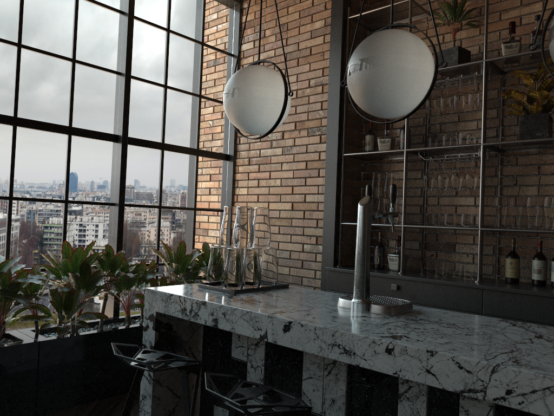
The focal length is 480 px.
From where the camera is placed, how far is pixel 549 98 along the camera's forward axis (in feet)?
9.82

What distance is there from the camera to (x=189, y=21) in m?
4.47

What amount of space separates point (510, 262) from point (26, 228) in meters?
3.36

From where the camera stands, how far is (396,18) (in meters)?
4.03

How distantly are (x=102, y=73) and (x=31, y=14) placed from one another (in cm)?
63

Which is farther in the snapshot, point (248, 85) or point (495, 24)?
point (495, 24)

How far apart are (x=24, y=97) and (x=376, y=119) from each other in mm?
2783

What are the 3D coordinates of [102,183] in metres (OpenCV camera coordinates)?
(-1.40, -0.19, 3.84)

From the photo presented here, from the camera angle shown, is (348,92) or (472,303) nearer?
(348,92)

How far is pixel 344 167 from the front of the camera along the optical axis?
399 centimetres

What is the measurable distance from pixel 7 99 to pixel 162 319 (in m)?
2.10

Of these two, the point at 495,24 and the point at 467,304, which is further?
the point at 495,24

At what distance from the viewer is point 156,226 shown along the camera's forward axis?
4.22 meters

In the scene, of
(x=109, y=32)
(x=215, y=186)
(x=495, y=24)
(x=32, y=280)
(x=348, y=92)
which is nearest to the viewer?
(x=348, y=92)

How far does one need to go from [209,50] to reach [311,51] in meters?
1.05

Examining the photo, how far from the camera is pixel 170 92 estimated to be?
4.32 metres

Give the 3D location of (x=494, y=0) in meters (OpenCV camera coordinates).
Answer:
(1.63, -1.55, 3.59)

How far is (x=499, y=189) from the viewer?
3470 mm

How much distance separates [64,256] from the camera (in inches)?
129

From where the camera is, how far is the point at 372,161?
13.9 ft

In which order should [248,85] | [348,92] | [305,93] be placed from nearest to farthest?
[348,92] → [248,85] → [305,93]

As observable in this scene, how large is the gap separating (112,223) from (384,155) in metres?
2.36

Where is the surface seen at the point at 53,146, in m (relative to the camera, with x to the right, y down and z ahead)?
(-1.65, -0.45, 3.55)
